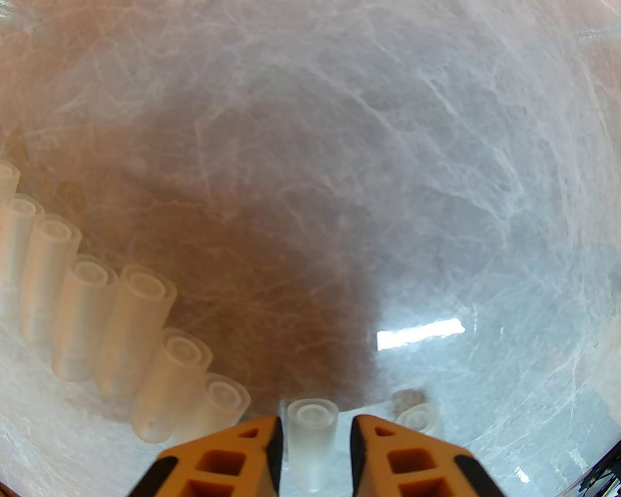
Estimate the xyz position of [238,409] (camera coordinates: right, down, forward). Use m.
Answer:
(-0.019, 0.041, 0.082)

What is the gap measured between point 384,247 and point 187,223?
50mm

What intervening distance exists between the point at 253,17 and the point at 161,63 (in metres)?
0.03

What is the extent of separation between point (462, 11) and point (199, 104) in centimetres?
8.3

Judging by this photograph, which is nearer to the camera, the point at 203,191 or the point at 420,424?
the point at 203,191

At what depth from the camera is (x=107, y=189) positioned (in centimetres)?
7.0

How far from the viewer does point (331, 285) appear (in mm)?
85

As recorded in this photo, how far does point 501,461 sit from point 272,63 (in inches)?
8.28

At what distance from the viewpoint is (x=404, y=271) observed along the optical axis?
0.09 metres

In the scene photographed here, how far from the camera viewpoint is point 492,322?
97 mm

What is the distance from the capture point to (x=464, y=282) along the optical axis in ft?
0.30

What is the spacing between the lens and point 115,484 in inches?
4.01

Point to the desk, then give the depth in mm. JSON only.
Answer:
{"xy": [436, 193], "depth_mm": 82}

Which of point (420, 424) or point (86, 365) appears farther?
point (420, 424)

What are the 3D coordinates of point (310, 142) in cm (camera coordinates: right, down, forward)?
(0.1, -2.8, 7.4)

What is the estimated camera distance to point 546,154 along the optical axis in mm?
82

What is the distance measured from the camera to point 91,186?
6.9 cm
